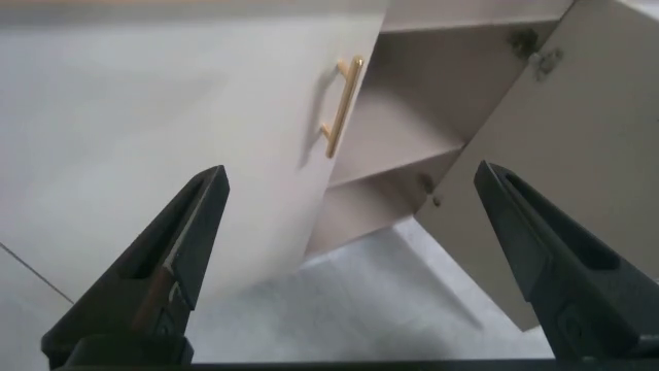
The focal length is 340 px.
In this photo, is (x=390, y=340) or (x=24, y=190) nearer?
(x=24, y=190)

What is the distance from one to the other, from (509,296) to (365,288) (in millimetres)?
373

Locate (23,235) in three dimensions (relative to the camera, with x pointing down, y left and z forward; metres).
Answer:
(0.047, 0.323, 0.351)

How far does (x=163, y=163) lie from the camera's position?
366 mm

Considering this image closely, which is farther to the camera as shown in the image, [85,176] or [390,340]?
[390,340]

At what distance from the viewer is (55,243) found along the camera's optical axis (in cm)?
38.2

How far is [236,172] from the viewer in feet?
1.440

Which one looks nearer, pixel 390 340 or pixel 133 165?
pixel 133 165

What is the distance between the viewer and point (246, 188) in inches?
18.69

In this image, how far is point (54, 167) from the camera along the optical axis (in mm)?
305

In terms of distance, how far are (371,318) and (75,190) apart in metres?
0.787

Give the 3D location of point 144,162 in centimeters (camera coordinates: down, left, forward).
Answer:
(-3.0, 19.5, 35.3)

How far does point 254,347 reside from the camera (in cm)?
79.7

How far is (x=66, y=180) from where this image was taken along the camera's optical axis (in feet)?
1.061

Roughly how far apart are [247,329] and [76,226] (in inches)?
20.98

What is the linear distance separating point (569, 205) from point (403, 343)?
548 millimetres

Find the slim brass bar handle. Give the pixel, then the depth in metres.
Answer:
(342, 106), 0.399 metres

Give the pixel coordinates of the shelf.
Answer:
[396, 169]

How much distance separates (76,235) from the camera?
0.388 meters
